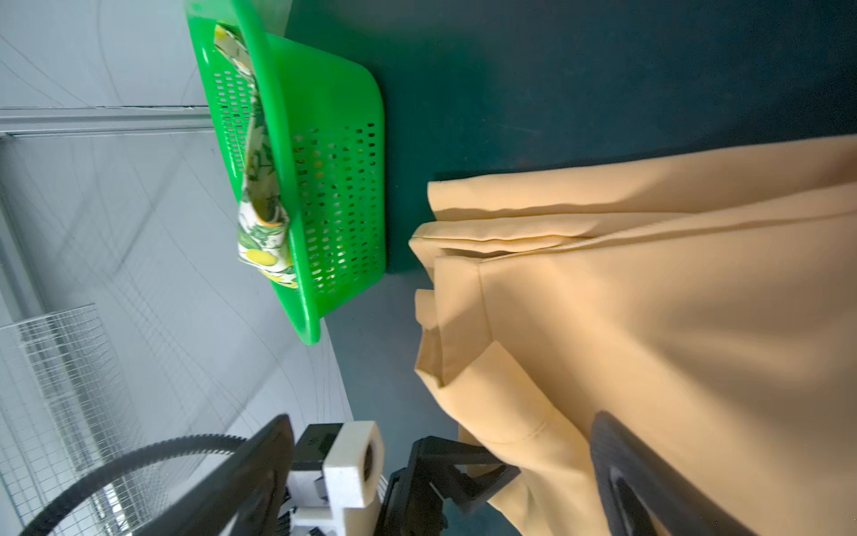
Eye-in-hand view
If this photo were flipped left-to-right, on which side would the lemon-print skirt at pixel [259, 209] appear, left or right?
right
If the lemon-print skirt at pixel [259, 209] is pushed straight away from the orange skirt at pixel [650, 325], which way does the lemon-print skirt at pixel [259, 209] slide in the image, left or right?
left
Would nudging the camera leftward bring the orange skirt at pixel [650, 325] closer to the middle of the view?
no
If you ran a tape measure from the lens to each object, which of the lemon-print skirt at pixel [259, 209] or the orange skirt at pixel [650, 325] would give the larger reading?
the lemon-print skirt
